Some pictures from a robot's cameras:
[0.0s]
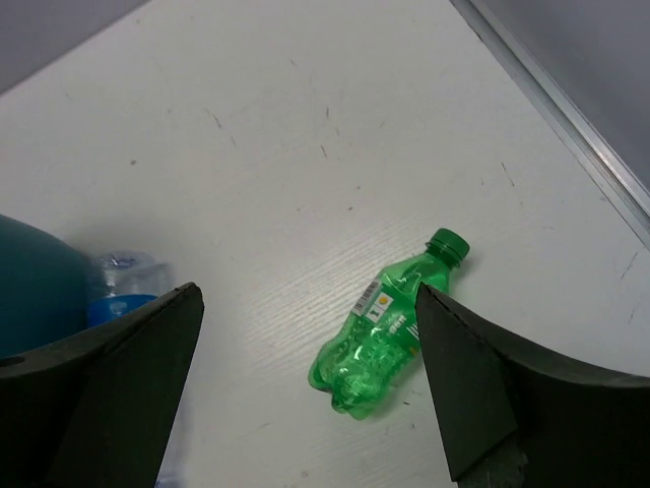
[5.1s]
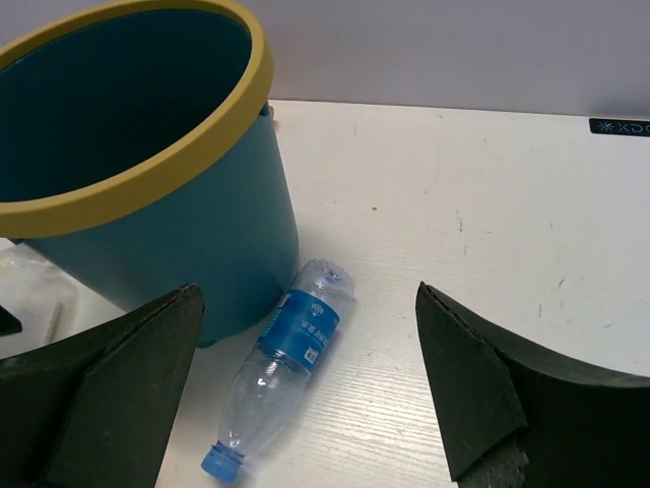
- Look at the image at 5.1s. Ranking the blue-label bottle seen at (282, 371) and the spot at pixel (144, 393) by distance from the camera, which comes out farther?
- I think the blue-label bottle seen at (282, 371).
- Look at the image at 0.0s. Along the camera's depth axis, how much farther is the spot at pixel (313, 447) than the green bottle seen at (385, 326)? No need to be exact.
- Something like 0.05 m.
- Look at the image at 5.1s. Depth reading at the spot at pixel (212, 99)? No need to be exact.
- Roughly 0.41 m.
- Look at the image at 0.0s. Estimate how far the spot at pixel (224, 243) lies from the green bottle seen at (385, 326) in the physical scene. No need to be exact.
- It's about 0.20 m.
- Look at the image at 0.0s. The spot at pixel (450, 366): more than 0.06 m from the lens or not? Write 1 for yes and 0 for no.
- 1
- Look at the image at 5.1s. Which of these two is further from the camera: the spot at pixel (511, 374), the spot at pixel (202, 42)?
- The farther one is the spot at pixel (202, 42).
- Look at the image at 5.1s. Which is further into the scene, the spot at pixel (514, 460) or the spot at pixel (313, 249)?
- It's the spot at pixel (313, 249).
